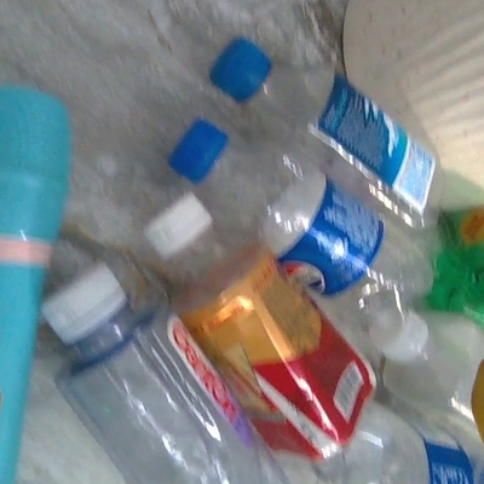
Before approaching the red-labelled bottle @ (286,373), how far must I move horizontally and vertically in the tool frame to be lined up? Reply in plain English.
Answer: The alignment correction needed for the red-labelled bottle @ (286,373) in the gripper's own frame is 2.4cm to the right and 8.0cm down.
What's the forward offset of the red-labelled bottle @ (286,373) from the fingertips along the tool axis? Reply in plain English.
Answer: Moving straight along its axis, the tool tip reaches the level of the red-labelled bottle @ (286,373) after 8.5cm.
